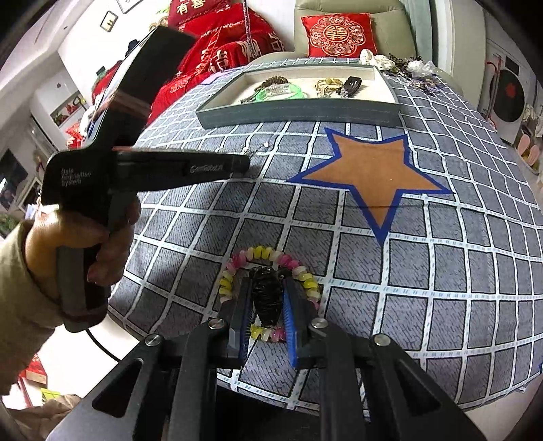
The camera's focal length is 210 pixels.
distance from pixel (390, 236) to pixel (410, 138), in millimeters? Digits only.
=> 150
Is pixel (410, 138) more remote from the camera than pixel (96, 207)? (Y/N)
=> Y
Which lies at the greater depth: pixel (180, 200) or pixel (227, 118)?
=> pixel (227, 118)
Along the viewing direction, how far away is pixel (192, 145), in millimeters? Digits only.
=> 278
From this vantage point, how far off is pixel (165, 243), in millimeters? Digits only.
=> 189
Work out how far pixel (390, 236) is from the camera's viewpoint. I need it in millimeters. Digits only.
=> 138
Say how far pixel (192, 145) is from pixel (227, 118). I need it in millimeters. Digits only.
=> 65
distance pixel (96, 207) and pixel (165, 243)
I need it in millimeters. Digits only.
=> 107
